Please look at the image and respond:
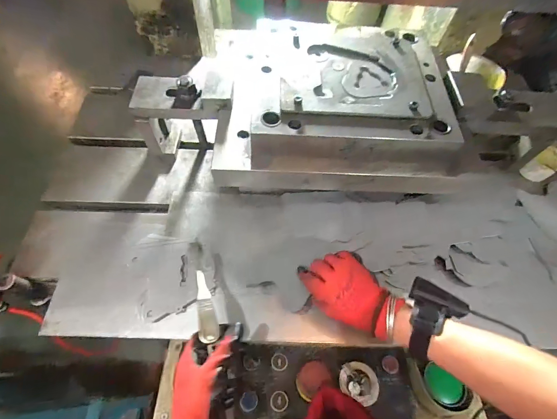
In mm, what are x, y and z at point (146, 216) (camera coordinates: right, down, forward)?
(-253, 13, 583)

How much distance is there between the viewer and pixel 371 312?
40.0 cm

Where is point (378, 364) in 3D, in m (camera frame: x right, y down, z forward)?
(0.180, 0.278, 0.550)

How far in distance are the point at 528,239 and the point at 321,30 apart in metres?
0.562

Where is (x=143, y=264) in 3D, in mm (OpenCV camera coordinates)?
(-235, 96, 533)

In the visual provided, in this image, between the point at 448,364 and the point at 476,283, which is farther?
the point at 476,283

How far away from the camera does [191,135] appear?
680 mm

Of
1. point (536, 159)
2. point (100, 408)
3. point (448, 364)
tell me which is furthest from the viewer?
point (100, 408)

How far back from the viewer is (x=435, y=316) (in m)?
0.371

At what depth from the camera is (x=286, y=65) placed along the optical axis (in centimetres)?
50.8

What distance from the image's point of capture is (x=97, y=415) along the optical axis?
0.788 m

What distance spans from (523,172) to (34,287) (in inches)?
38.92

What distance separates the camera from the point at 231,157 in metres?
0.479

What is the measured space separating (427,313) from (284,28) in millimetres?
513

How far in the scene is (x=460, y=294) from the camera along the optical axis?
545mm

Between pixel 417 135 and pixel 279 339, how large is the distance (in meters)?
0.381

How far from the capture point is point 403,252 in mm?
529

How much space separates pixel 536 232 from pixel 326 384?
19.25 inches

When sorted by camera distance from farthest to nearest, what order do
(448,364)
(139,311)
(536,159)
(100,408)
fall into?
(100,408)
(536,159)
(139,311)
(448,364)

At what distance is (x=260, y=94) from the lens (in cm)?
47.7

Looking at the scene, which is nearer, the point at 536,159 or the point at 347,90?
the point at 347,90

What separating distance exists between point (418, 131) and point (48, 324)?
64.9 cm
